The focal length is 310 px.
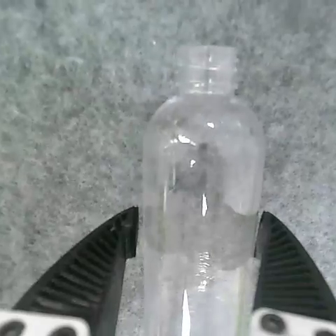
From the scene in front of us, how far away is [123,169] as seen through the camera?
134mm

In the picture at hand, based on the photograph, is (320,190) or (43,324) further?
(320,190)

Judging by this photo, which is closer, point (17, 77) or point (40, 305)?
point (40, 305)

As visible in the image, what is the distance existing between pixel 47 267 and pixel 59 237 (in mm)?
16

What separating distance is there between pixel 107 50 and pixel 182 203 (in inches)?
2.65

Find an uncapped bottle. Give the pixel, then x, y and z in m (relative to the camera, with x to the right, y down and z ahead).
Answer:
(199, 175), at (0.013, 0.003, 0.129)

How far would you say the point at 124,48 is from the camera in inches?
4.73

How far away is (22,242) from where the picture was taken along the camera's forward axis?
137 mm

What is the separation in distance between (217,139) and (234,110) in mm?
14

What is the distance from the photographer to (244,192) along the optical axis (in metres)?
0.134

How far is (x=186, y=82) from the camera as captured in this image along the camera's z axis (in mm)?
126

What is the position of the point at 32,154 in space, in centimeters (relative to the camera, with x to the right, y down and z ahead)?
(-5.4, -0.5, 12.7)

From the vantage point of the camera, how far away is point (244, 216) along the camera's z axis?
138 mm

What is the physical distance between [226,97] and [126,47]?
43mm

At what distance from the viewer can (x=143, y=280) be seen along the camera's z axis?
14.3cm

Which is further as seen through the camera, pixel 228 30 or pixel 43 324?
pixel 228 30

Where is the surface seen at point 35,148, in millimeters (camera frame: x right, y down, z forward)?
(-53, -8, 127)

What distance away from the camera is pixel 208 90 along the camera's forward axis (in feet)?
0.410
